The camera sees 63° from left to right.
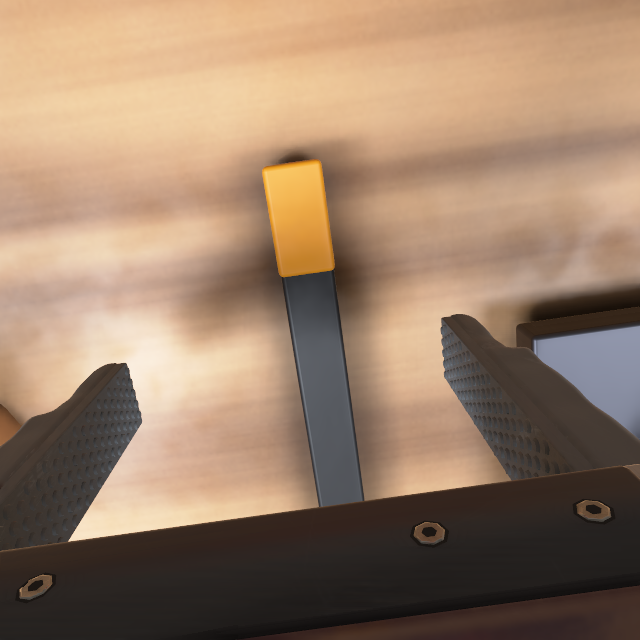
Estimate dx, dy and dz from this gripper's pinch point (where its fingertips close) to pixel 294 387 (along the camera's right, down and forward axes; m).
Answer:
(0.000, 0.012, 0.043)

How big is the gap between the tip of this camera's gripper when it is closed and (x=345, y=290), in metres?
0.049

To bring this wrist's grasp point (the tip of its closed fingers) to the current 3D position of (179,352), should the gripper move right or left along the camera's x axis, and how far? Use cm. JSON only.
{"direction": "left", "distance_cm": 4.9}

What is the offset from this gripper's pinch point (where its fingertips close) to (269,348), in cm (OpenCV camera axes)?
(-1.0, -0.6, 3.8)

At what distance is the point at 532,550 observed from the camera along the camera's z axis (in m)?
0.060

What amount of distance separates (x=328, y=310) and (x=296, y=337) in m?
0.016

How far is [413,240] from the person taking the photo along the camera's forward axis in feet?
0.690

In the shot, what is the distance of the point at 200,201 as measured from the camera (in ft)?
0.667

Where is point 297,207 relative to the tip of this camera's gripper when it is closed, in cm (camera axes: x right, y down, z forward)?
(0.3, -5.8, -0.2)

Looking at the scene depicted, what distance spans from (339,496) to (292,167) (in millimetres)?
135

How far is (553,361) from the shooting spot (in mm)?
198

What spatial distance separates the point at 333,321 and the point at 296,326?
0.56 inches

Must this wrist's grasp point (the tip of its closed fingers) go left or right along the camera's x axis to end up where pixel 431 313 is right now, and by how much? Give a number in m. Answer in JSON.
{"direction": "right", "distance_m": 0.059}

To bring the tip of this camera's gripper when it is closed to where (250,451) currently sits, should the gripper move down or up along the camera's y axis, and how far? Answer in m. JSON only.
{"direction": "down", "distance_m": 0.042}

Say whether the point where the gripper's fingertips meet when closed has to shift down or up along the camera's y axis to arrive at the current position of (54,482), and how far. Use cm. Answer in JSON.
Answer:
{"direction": "down", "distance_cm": 2.1}

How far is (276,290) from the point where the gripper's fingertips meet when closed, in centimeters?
4.3

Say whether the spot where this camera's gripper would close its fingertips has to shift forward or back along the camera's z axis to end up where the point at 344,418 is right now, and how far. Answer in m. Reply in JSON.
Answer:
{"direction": "forward", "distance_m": 0.024}

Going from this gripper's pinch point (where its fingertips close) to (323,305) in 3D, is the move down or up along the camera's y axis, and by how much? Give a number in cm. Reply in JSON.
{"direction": "up", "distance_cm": 2.4}

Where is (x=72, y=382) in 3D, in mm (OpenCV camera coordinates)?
(-108, 27, 224)

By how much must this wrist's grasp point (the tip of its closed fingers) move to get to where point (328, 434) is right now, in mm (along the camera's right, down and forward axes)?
(15, 29, 26)
